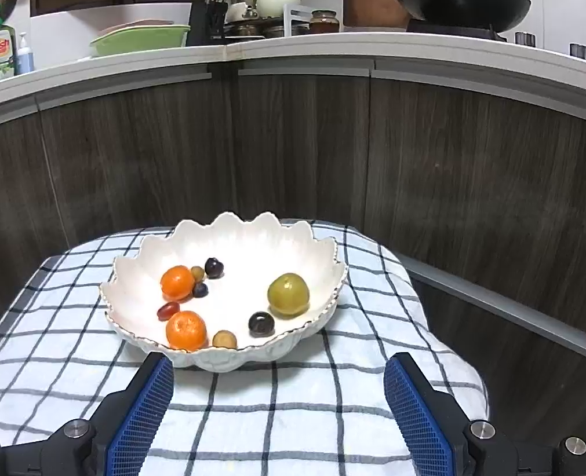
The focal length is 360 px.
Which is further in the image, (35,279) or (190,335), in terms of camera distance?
(35,279)

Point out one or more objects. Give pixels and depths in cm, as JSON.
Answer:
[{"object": "matt black wok", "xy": [465, 2], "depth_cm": 51.8}, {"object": "soft woven checked cloth", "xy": [274, 439], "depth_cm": 26.6}, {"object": "green fruit", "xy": [288, 295], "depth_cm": 38.9}, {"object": "glossy white ceramic bowl", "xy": [320, 266], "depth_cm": 44.0}, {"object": "smooth pale counter", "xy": [303, 51], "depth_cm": 58.9}]

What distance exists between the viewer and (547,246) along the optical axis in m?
0.43

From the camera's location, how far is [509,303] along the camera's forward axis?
507 millimetres

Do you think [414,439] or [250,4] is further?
[250,4]

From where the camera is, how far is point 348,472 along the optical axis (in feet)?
0.77

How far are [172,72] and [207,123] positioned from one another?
154 mm

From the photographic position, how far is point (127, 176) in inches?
26.78

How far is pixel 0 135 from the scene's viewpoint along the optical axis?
451 mm

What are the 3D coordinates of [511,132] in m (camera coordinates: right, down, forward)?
(0.306, -0.151, 0.419)

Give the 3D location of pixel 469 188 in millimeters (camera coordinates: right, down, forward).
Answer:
(270, -78, 498)

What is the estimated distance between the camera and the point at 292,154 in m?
0.73

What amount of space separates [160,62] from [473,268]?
2.293 ft

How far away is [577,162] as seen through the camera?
36.0 centimetres

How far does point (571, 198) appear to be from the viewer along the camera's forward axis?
1.252 feet

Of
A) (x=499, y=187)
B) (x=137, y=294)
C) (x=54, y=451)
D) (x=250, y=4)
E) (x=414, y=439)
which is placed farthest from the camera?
(x=250, y=4)

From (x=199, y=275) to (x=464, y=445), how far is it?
1.417 ft

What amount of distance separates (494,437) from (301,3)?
4.745 ft
